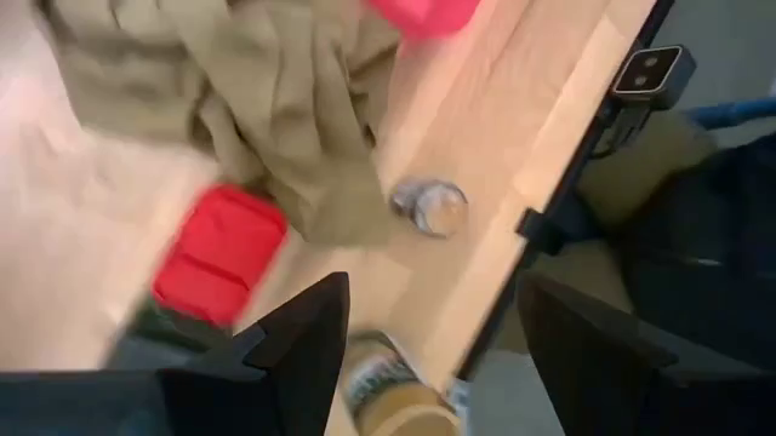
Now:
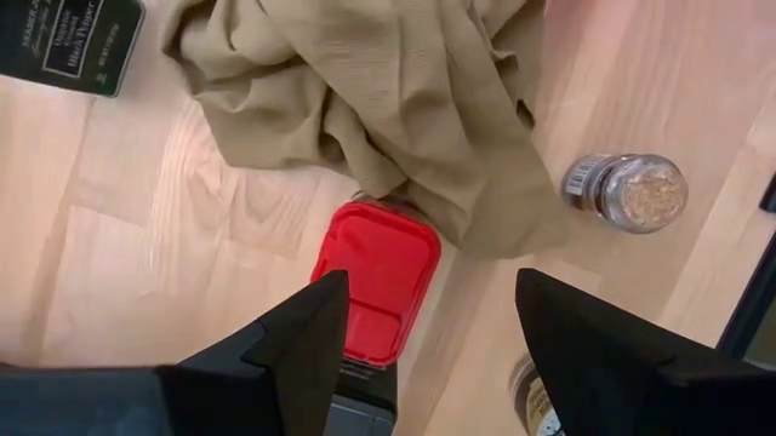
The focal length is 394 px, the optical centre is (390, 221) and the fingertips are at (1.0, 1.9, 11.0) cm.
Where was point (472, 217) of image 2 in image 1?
[317, 211]
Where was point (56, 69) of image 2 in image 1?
out of view
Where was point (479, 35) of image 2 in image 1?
[341, 72]
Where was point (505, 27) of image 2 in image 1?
[361, 70]
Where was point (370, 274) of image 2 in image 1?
[227, 247]
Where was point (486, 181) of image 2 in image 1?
[333, 184]
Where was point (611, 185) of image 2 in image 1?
[421, 202]
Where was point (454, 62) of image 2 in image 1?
[319, 88]
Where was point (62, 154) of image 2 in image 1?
out of view
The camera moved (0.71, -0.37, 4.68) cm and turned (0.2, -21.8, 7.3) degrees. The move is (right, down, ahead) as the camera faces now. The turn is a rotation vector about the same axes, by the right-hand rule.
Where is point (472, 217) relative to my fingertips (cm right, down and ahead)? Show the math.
Match in image 1: (317, 211)
Lens distortion: small
Without the rotation = (317, 211) rotated by (-0.2, 21.8, -7.3) degrees = (468, 212)
Disparity in y = 212 - 217 = -5 px, too small to triangulate
Depth ≈ 19.2 cm
Right of the camera = (x - centre x) * depth / focal length = (472 - 390) * 19.2 / 394 = 4.0 cm
Down from the camera = (y - centre y) * depth / focal length = (217 - 221) * 19.2 / 394 = -0.2 cm
Offset = (right, down, depth) - fingertips = (4.0, -0.2, 19.2) - (1.0, 1.9, 11.0) = (3.0, -2.1, 8.2) cm
Between the fingers? no
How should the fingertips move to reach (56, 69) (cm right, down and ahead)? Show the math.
Match in image 1: out of view, so can't triangulate
Depth ≈ 18.6 cm
Right of the camera ≈ -16.0 cm
Down from the camera ≈ -7.3 cm
Offset = (right, down, depth) - fingertips = (-16.0, -7.3, 18.6) - (1.0, 1.9, 11.0) = (-17.0, -9.2, 7.6) cm
Between the fingers? no
